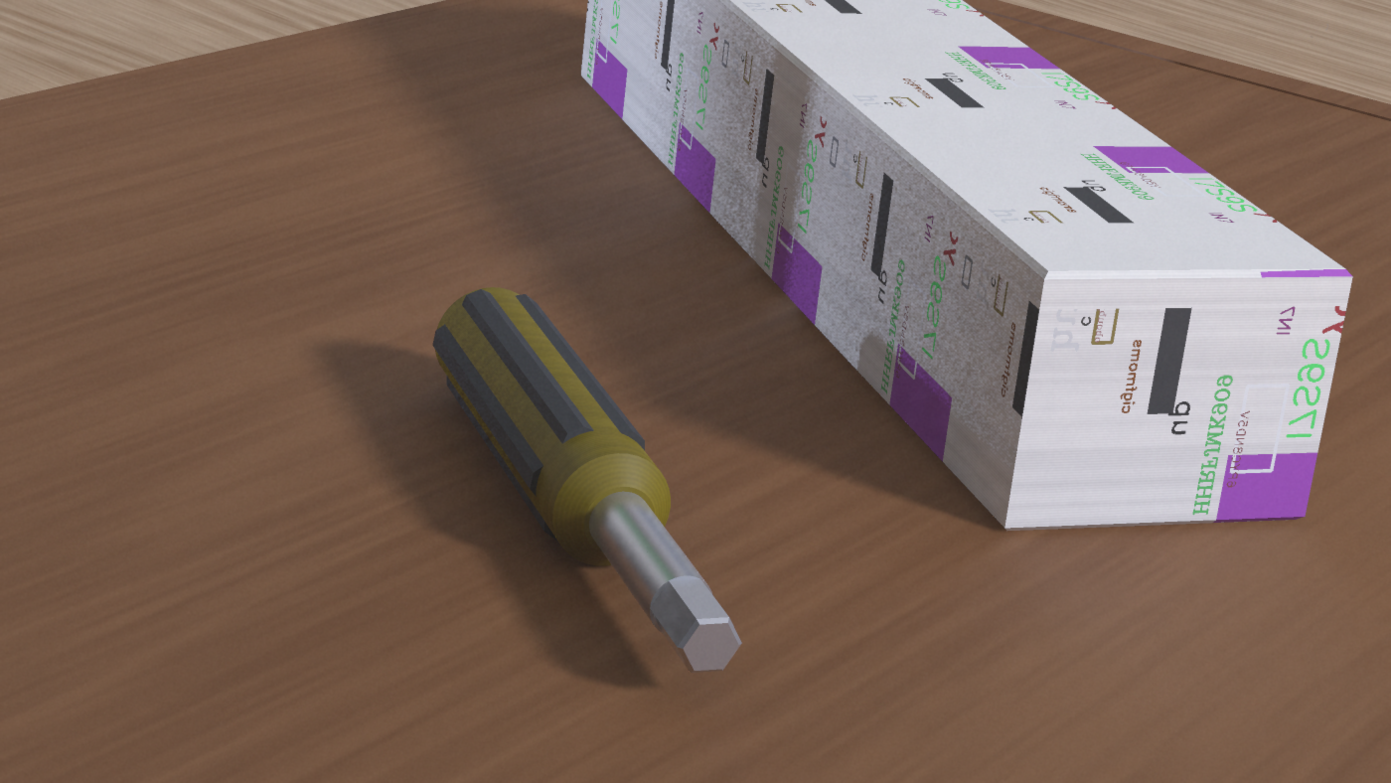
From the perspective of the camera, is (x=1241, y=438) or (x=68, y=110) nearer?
(x=1241, y=438)

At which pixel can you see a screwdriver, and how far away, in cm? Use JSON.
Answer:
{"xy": [577, 462], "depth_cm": 35.5}

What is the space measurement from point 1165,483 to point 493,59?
0.216m

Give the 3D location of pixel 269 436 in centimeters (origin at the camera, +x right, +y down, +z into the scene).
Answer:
(-5.5, 0.6, 38.7)

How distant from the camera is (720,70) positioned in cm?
48.3

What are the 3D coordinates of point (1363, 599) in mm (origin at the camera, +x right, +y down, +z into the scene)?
(84, 26, 376)

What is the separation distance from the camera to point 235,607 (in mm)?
341

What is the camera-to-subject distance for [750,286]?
0.461 m

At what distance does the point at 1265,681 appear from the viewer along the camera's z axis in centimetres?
35.1

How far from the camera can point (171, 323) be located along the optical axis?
1.379 ft

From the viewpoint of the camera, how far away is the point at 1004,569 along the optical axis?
373 mm

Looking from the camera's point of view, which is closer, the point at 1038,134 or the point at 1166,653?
the point at 1166,653

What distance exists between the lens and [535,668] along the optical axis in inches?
13.17

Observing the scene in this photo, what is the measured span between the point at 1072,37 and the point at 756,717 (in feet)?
1.069

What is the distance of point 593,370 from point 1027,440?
2.81 inches

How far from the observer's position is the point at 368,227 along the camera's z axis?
1.533ft

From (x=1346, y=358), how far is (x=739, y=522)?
0.127 m

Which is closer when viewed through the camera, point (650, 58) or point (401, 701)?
point (401, 701)
